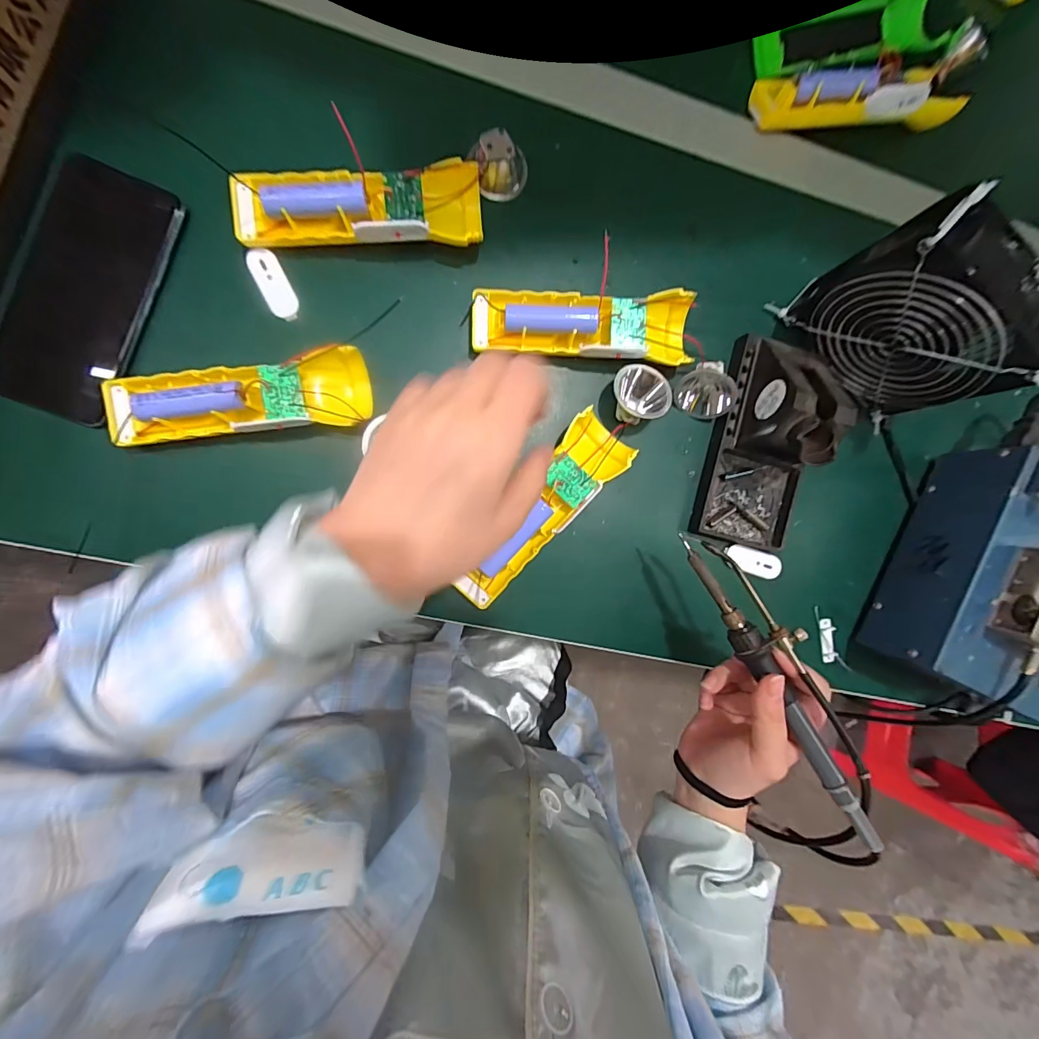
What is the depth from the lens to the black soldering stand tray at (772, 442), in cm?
32.9
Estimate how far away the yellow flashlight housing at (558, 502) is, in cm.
32.6
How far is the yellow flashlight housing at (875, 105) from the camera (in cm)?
34.8
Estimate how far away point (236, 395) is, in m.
0.28
